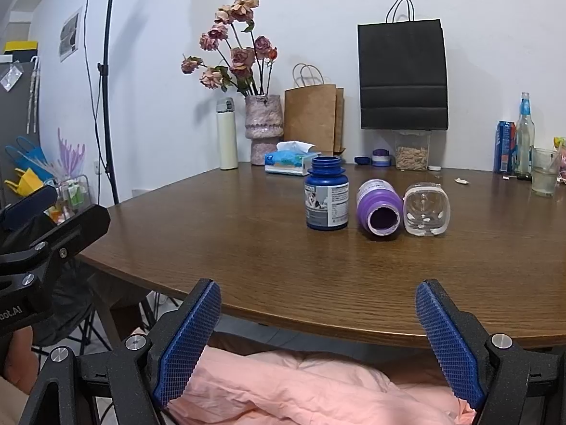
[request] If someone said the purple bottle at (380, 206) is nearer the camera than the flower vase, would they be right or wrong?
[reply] right
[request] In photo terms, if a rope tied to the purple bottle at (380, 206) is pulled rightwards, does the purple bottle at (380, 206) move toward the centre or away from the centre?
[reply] away from the centre
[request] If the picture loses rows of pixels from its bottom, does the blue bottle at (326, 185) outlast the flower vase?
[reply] no
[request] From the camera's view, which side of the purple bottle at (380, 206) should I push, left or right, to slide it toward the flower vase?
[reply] right
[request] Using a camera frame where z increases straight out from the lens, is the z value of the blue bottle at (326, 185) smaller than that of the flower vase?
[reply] yes
